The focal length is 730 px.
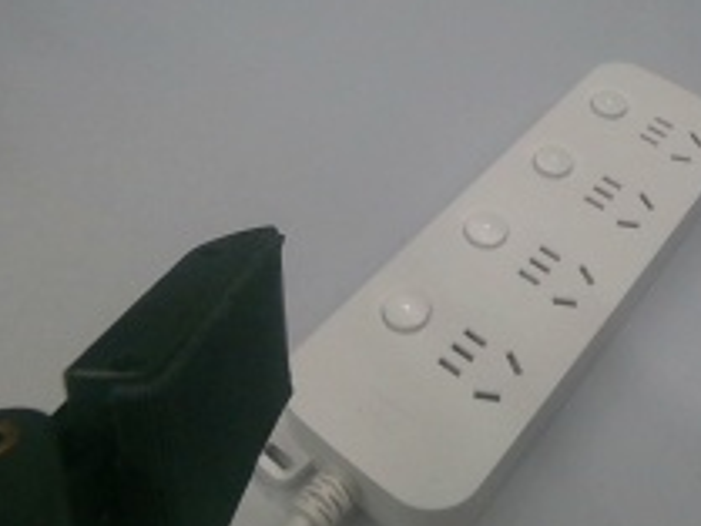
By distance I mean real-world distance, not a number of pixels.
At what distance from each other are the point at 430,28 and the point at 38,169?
0.627 ft

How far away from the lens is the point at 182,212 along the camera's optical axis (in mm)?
296

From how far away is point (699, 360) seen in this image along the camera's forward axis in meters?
0.249

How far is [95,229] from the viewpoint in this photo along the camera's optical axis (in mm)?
292

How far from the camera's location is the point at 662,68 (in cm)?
34.1

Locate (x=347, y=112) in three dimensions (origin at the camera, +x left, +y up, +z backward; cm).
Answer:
(0.0, 6.8, -32.8)

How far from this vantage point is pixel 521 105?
0.329 m

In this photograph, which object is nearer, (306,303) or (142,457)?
(142,457)

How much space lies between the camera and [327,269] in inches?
10.94

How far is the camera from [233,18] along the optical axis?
0.369 metres

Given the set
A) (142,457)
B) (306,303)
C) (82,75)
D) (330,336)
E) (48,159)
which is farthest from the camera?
(82,75)

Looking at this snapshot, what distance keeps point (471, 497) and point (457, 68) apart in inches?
8.55

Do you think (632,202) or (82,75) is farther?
(82,75)

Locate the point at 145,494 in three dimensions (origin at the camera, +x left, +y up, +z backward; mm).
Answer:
(18, -21, -70)

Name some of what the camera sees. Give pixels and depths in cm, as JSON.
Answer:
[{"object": "strip", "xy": [534, 283], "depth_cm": 23.3}]

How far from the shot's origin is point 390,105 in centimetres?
33.1

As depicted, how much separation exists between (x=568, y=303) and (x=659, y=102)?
0.363 ft

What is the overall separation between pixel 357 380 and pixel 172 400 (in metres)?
0.149
